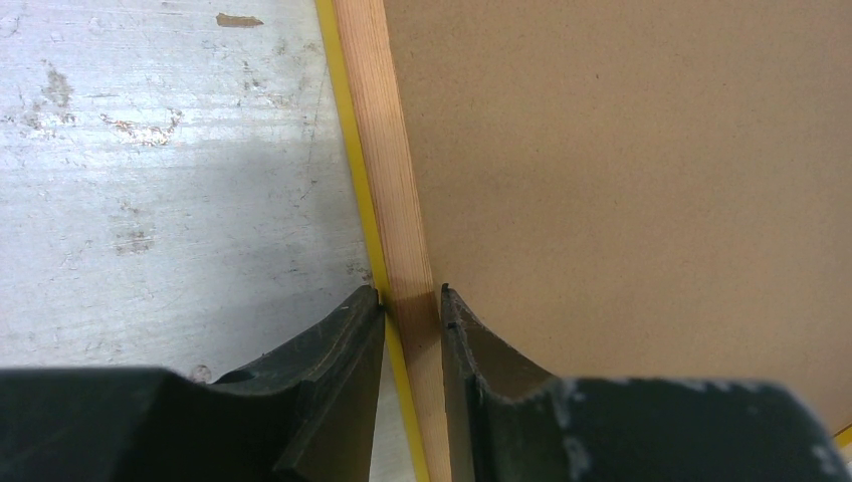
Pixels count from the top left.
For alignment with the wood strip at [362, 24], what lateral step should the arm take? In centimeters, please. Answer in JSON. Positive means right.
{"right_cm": -1.4}
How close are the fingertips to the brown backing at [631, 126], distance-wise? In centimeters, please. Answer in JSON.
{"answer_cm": 11.9}
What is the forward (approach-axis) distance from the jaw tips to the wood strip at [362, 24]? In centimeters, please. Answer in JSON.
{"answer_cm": 5.3}
